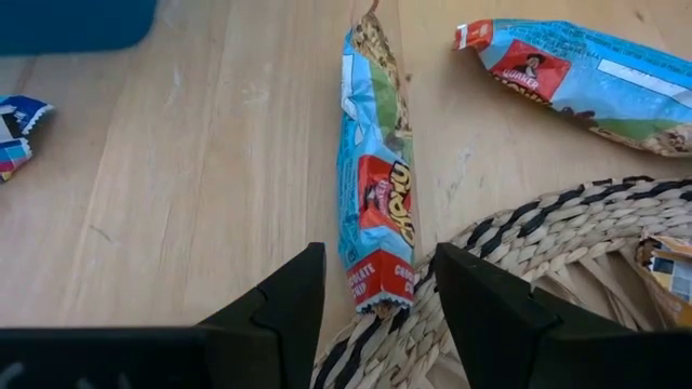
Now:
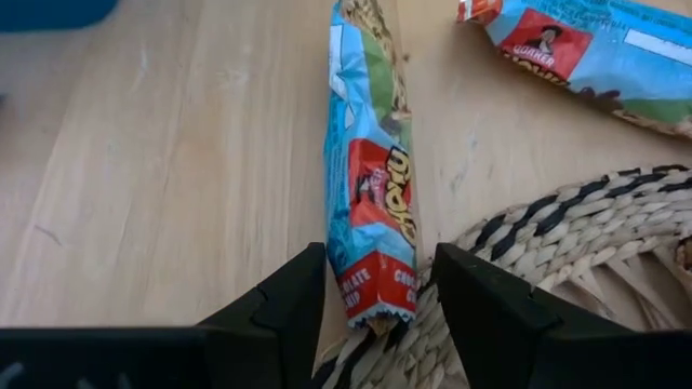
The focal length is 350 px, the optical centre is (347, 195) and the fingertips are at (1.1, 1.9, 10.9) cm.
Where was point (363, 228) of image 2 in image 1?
[370, 230]
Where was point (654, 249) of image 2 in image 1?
[620, 248]
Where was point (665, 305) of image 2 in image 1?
[626, 296]
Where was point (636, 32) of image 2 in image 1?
[607, 61]
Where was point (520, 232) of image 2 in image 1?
[505, 234]
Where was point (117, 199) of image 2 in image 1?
[157, 202]
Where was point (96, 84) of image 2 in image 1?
[136, 100]
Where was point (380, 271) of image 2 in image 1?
[382, 266]
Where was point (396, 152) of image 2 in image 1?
[398, 166]
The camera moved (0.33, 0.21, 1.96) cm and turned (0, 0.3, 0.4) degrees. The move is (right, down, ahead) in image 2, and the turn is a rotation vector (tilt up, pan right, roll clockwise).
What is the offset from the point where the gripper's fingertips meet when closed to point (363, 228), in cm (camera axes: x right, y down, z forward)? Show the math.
Same point in image 1: (370, 230)
Lens distortion: small
Without the rotation = (370, 230) rotated by (0, -0.3, -0.4) degrees = (368, 230)
Shift in x = 368 - 363 = 5 px, too small to triangulate
Depth ≈ 9.8 cm
Right of the camera = (x - centre x) × depth / focal length = (363 - 347) × 9.8 / 350 = 0.4 cm
Down from the camera = (y - centre y) × depth / focal length = (228 - 195) × 9.8 / 350 = 0.9 cm
From the fingertips = (right, down, depth) - fingertips = (0.4, 0.9, 9.8) - (1.1, 1.9, 10.9) = (-0.7, -1.0, -1.1) cm
If I closed now, would that point be between the fingertips? maybe
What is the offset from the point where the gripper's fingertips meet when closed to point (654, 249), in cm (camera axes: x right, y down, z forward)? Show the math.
Same point in image 1: (620, 248)
Lens distortion: small
Without the rotation = (620, 248) rotated by (0, -0.3, -0.4) degrees = (617, 246)
Shift in x = 617 - 654 = -37 px
Pixels from centre = 617 - 347 = 270 px
Depth = (focal length × move right - pixels from centre × move ahead) / shift = (350 × 0.33 - 270 × 1.96) / (-37) = (115.5 - 529.2) / (-37) = -413.7 / (-37) = 11.2 cm
Right of the camera ≈ 10.0 cm
Down from the camera ≈ 1.7 cm
From the fingertips = (right, down, depth) - fingertips = (10.0, 1.7, 11.2) - (1.1, 1.9, 10.9) = (8.9, -0.2, 0.3) cm
If I closed now, would that point be between the fingertips? no
